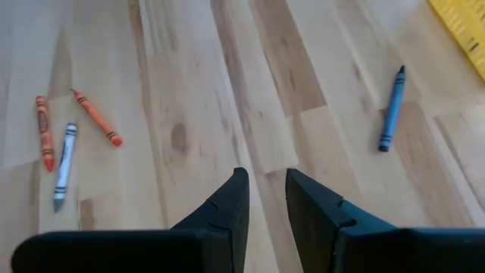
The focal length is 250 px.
1. If each object's y is its pixel distance from the top edge of the image, which is farther from zero, the orange crayon at pixel column 114, row 136 or the grey-blue crayon at pixel column 398, row 92?
the orange crayon
2. For someone facing the camera, would it be right to tell them the grey-blue crayon at pixel column 398, row 92 is on their right compared to the orange crayon at pixel column 114, row 136?
no
3. In the camera's image, would moving the orange crayon at pixel column 114, row 136 straight to the left head it toward the grey-blue crayon at pixel column 398, row 92?
no
4. If a printer prints this photo starting from its top edge, which of the orange crayon at pixel column 114, row 136 or the grey-blue crayon at pixel column 398, row 92 gets printed first?
the grey-blue crayon
